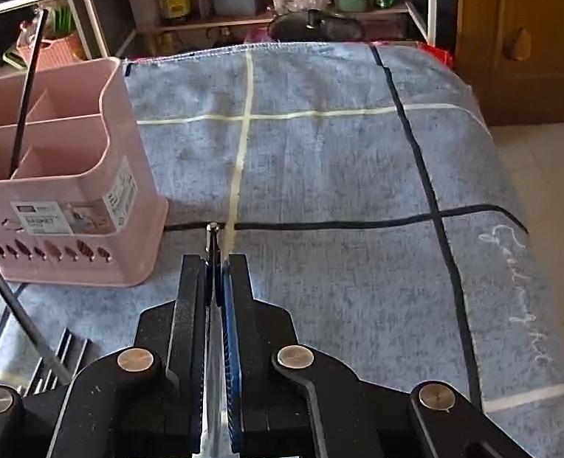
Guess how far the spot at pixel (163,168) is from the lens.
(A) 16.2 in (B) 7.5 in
(A)
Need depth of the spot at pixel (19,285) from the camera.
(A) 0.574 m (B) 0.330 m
(B)
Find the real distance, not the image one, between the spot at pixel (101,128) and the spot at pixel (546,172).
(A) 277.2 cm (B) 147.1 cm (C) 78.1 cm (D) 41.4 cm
(B)
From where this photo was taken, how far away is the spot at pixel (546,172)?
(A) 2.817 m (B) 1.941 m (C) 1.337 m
(C)
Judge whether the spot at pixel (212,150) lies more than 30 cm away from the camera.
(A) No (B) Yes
(B)
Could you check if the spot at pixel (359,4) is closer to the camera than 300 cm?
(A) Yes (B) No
(A)
